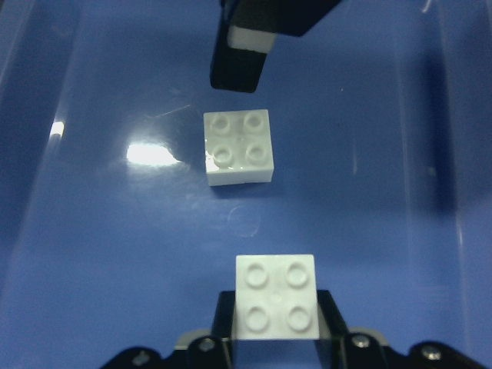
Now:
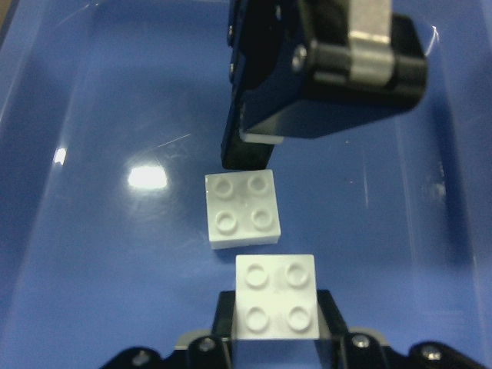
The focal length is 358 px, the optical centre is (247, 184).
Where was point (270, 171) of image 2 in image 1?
[265, 110]
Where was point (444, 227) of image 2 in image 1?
[432, 172]
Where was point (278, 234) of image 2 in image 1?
[272, 169]
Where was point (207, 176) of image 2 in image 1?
[205, 115]
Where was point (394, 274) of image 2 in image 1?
[381, 213]
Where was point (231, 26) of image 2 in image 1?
out of view
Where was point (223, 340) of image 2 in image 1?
on the gripper
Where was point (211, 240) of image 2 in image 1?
[207, 172]
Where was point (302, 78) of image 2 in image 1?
moved
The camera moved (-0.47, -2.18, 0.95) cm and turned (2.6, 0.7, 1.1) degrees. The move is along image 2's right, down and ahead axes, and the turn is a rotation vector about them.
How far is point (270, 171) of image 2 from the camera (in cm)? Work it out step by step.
Same point in image 1: (265, 110)
Lens distortion: small
With the camera's turn undone = (265, 110) rotated by (-2.6, -0.7, -1.1) degrees = (259, 127)
Shift in y = 127 − 171 = -44 px
Pixels from centre = 127 − 184 = -57 px
Depth = (focal length × move down − pixels from centre × move ahead) ÷ shift = (358 × (-2.18) − (-57) × 0.95) ÷ (-44) = (-780.44 − (-54.15)) ÷ (-44) = -726.29 ÷ (-44) = 16.5 cm
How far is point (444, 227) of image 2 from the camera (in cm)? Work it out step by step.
Same point in image 1: (432, 172)
Lens distortion: small
With the camera's turn undone = (432, 172) rotated by (-2.6, -0.7, -1.1) degrees = (426, 185)
Shift in y = 185 − 227 = -42 px
Pixels from centre = 185 − 184 = 1 px
Depth = (focal length × move down − pixels from centre × move ahead) ÷ shift = (358 × (-2.18) − 1 × 0.95) ÷ (-42) = (-780.44 − 0.95) ÷ (-42) = -781.39 ÷ (-42) = 18.6 cm
